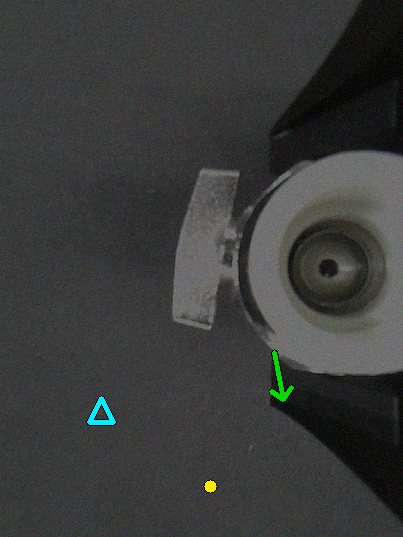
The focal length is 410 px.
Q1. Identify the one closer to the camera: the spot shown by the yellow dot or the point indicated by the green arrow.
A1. point indicated by the green arrow

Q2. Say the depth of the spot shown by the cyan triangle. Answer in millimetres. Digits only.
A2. 289

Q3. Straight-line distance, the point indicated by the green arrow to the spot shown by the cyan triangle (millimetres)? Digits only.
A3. 213

